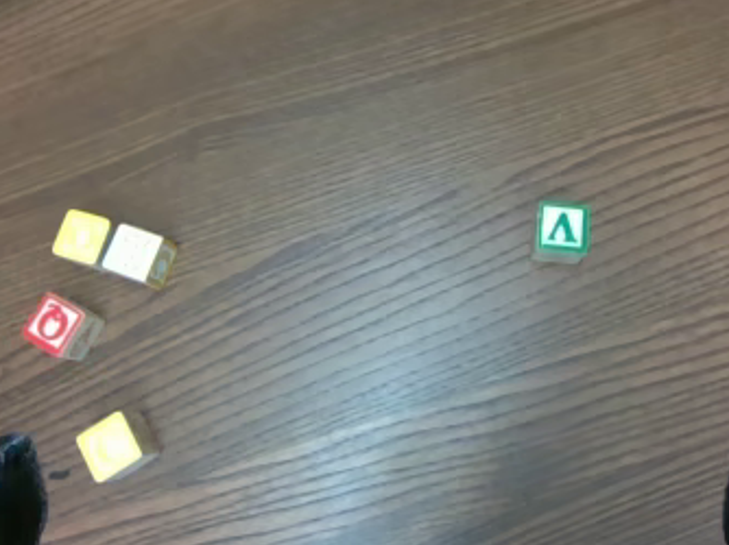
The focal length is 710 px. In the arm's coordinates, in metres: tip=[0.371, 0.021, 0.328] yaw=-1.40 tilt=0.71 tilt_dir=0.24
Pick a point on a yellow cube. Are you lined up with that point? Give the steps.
Yellow cube: at (116, 443)
Going straight down, the gripper lands at: (416, 430)
Offset right in the picture ≈ -0.170 m
Offset up in the picture ≈ -0.009 m
Picture right, in the arm's axes = (cos(yaw), sin(yaw)) = (cos(-1.40), sin(-1.40)) = (0.170, -0.985)
Picture up, in the arm's axes = (-sin(yaw), cos(yaw)) = (0.985, 0.170)
Move = offset right * picture right + offset up * picture up = -0.170 * (0.170, -0.985) + (-0.009) * (0.985, 0.170) = (-0.038, 0.166) m
New position = tip + move = (0.371, 0.021) + (-0.038, 0.166) = (0.333, 0.187) m
Distance to move = sqrt((-0.038)^2 + 0.166^2) = 0.170 m
Lined up (within 0.02 m)? 0.170 >= 0.02, so no
